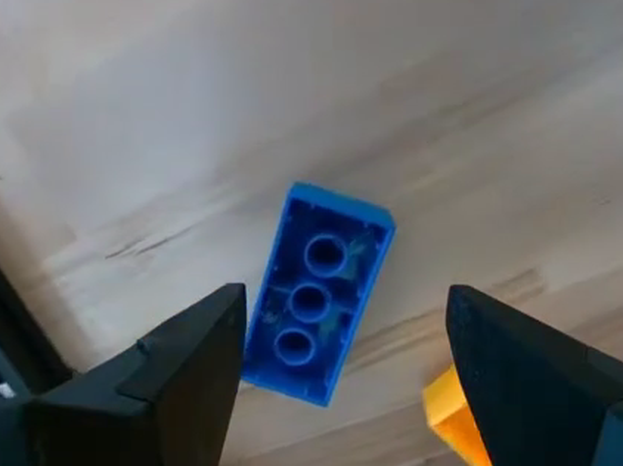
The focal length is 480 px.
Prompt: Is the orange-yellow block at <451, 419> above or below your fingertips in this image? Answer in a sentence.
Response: The orange-yellow block at <451, 419> appears below the fingertips in the image.

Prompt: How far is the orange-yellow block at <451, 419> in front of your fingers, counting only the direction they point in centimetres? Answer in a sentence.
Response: Looking down the gripper's axis, the fingertips are behind the orange-yellow block at <451, 419> by 3.2 cm.

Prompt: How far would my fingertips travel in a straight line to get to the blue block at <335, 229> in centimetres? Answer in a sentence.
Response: The Euclidean distance from the gripper fingertips to the blue block at <335, 229> is 4.0 cm.

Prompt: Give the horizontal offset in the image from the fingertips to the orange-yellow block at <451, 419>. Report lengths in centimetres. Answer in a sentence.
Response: Centering the tool tip on the orange-yellow block at <451, 419> calls for a sideways translation of 3.7 cm right.

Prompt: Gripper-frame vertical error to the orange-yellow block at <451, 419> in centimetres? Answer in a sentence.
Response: In the gripper frame, the orange-yellow block at <451, 419>'s up/down displacement from the approach line is 6.1 cm down.

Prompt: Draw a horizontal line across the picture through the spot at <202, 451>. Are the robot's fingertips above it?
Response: Yes.

